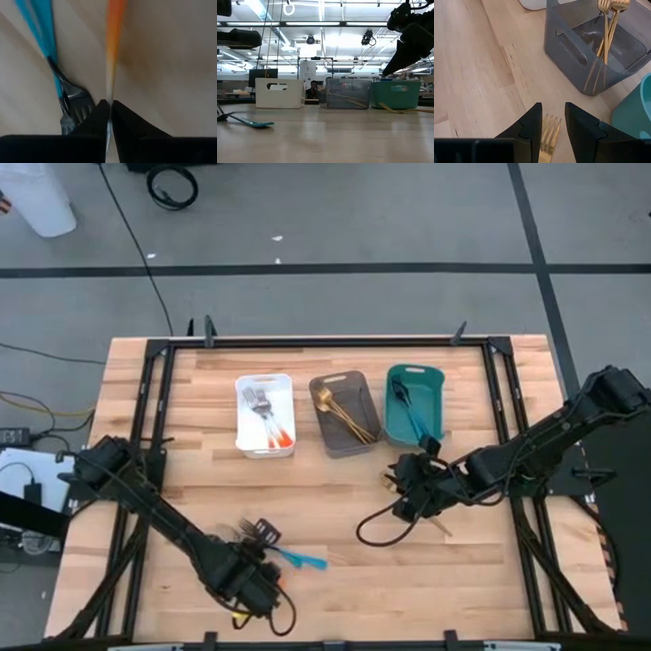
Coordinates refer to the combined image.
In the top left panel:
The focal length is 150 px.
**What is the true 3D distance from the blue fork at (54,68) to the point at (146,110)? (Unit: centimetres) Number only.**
7.7

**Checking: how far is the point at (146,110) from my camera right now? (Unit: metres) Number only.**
0.114

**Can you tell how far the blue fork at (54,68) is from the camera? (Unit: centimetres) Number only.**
11.0

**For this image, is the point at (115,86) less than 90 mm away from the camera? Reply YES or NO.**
NO.

